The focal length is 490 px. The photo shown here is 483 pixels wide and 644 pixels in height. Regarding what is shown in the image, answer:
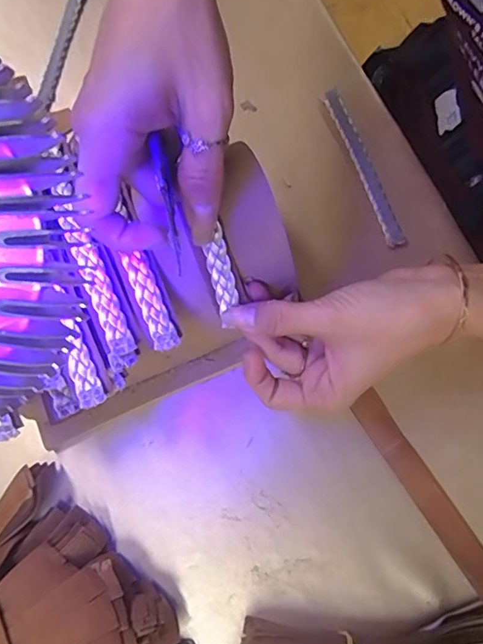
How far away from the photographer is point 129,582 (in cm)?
30.4

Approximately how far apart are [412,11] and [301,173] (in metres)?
1.200

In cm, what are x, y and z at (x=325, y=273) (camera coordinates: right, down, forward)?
(6.4, -3.7, 37.7)

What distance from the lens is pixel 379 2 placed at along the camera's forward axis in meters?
1.300

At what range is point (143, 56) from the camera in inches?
8.11

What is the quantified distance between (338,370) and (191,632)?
20.0 cm

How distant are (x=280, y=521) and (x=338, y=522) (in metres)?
0.039

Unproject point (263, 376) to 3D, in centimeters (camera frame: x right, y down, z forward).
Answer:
(1.3, 3.2, 28.5)

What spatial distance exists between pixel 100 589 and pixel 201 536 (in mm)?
72

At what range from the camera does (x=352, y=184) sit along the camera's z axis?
1.280ft

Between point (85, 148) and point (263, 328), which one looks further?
point (263, 328)

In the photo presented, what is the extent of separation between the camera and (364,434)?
33.6cm

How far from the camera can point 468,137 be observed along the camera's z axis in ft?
1.227

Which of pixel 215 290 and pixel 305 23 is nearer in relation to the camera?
pixel 215 290

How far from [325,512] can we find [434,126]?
0.308 meters

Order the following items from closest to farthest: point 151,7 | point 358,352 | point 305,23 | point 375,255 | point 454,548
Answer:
point 151,7 → point 358,352 → point 454,548 → point 375,255 → point 305,23

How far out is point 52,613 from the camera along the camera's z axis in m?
0.269

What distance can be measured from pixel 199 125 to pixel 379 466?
0.797ft

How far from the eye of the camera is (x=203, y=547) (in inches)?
12.74

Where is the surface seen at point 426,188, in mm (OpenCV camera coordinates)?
(145, -104, 388)

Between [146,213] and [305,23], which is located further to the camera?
[305,23]

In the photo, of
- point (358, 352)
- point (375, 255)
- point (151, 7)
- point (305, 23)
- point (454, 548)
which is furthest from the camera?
point (305, 23)

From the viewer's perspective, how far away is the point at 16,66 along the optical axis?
43.4cm
